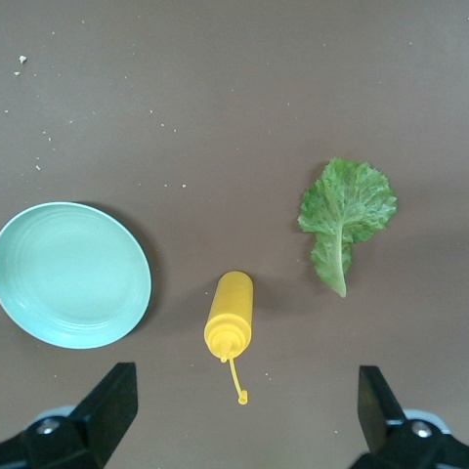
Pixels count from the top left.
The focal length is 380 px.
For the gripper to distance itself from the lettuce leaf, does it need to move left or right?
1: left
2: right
1
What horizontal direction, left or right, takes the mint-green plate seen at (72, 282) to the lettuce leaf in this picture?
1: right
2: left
1
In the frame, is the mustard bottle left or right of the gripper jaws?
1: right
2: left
2
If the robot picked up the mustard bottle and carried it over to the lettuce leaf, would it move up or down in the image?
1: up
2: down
1
